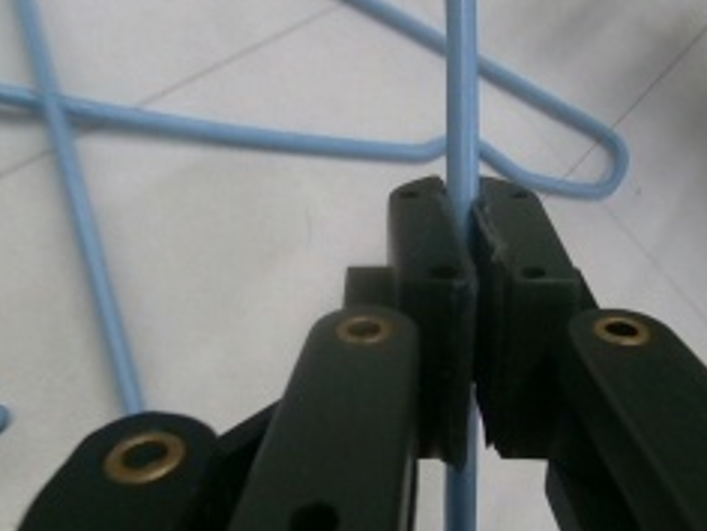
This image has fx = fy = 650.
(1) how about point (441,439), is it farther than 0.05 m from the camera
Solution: Yes.
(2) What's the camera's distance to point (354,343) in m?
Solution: Roughly 0.077 m from the viewpoint.
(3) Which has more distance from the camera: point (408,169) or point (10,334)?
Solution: That would be point (408,169).
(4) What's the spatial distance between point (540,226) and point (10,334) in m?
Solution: roughly 0.108 m
